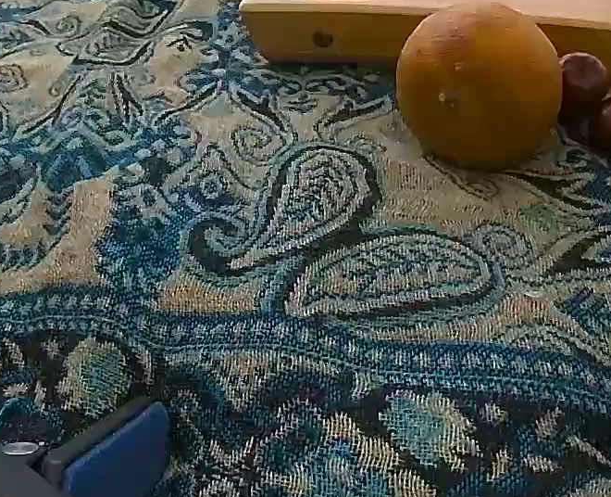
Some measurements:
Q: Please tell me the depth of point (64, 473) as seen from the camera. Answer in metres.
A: 0.094 metres.
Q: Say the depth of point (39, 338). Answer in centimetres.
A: 16.9 centimetres.
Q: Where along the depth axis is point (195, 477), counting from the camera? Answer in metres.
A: 0.137 metres.
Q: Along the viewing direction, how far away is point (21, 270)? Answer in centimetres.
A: 18.7 centimetres.
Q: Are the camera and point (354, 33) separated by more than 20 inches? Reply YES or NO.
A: NO.
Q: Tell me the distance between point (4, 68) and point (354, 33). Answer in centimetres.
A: 15.2 centimetres.
